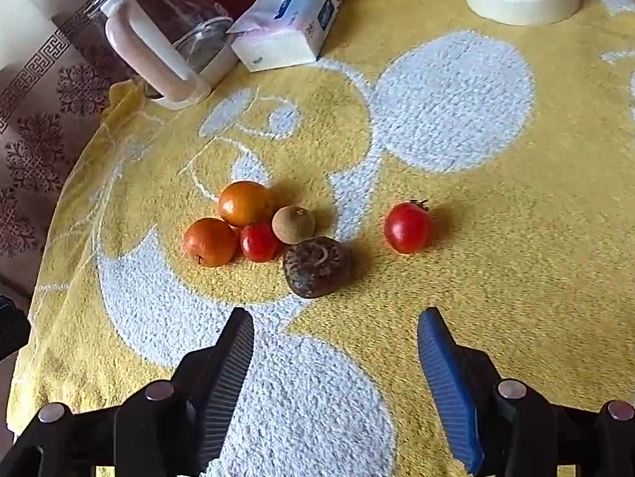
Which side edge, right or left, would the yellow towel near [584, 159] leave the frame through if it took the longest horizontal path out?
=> left
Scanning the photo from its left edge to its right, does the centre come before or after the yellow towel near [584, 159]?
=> before
